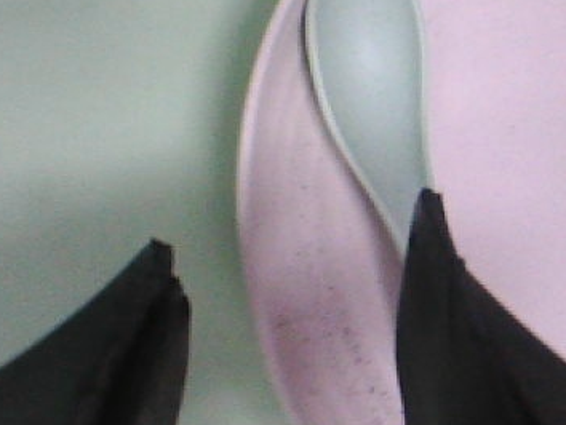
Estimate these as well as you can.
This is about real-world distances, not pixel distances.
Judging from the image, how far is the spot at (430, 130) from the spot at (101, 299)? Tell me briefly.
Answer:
Best guess: 5.6 inches.
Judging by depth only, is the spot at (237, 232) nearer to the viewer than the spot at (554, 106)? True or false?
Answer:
true
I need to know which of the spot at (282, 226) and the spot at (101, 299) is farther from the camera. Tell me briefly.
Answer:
I'd go with the spot at (282, 226).
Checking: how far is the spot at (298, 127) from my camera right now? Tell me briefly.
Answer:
Approximately 8.1 inches.
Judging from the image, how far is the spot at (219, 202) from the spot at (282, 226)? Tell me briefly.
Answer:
They're about 0.7 inches apart.
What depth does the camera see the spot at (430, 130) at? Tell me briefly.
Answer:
The camera is 8.8 inches from the spot at (430, 130).
